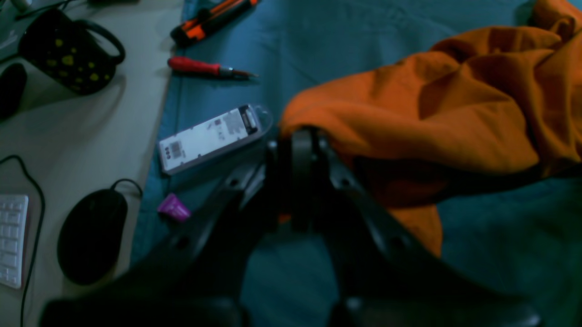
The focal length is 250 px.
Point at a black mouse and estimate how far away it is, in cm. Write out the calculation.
Pixel: (92, 230)
Edge pixels: (81, 284), (99, 190)
Apparent span = sqrt((99 - 81)^2 + (284 - 190)^2) = 96 px
Physical span ≈ 10.3 cm
Depth = focal length * physical span / apparent span = 250 * 10.3 / 96 = 26.8 cm
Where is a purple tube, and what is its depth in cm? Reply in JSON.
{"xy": [170, 208], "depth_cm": 28.4}
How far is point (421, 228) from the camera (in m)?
0.235
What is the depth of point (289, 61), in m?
0.336
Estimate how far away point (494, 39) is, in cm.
26.2
